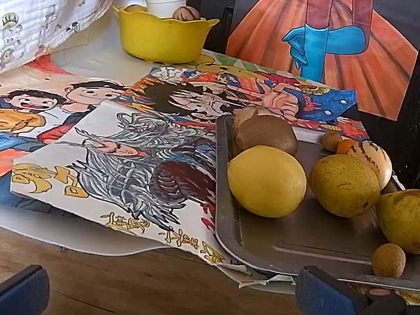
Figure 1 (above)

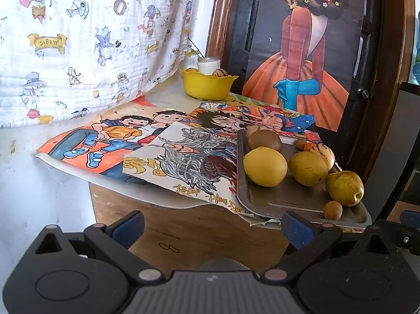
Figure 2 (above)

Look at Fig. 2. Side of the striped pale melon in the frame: right.
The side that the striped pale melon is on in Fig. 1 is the right.
